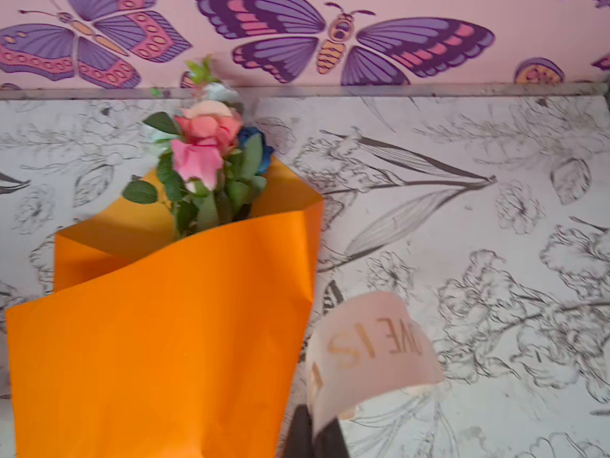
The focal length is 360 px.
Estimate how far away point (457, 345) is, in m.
0.38
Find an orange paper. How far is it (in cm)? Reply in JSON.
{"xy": [155, 356], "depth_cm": 28.4}
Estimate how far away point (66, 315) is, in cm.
29.3
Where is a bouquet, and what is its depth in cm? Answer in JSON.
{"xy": [215, 158], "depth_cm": 37.8}
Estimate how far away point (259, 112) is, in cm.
50.5
